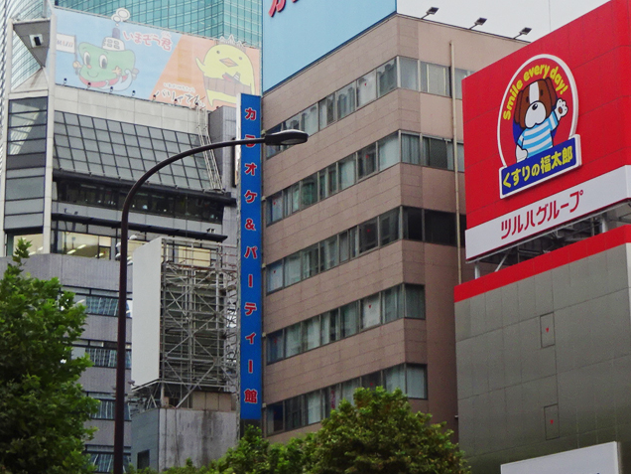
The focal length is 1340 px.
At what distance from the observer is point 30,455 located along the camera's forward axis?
40.1 meters

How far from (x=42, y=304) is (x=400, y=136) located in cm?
3316

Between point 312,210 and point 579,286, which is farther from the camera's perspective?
point 312,210

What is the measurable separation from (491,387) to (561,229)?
8144 mm

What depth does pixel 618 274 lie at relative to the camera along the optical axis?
188 feet

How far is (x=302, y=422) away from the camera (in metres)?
78.2

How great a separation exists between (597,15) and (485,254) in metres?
12.7

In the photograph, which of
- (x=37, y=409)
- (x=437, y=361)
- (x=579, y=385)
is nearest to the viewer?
(x=37, y=409)

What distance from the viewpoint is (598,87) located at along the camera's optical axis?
59873mm

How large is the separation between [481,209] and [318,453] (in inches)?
696

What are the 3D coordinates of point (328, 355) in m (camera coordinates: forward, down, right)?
(76.17, 6.69, 0.76)

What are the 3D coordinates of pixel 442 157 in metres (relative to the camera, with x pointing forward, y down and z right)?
(73.28, -4.33, 6.95)

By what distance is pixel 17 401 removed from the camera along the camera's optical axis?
130ft

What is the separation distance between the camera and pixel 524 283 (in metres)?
62.4

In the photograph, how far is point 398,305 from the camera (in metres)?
70.7

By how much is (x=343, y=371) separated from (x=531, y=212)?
17.0m

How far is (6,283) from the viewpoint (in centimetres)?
4232

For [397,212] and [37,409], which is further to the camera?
[397,212]

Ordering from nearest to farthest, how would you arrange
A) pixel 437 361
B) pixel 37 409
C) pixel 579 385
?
pixel 37 409 → pixel 579 385 → pixel 437 361

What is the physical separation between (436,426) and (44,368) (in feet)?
64.1

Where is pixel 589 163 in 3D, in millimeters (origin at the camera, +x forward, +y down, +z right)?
(59558, -3260, 12178)

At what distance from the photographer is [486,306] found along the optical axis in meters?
64.5
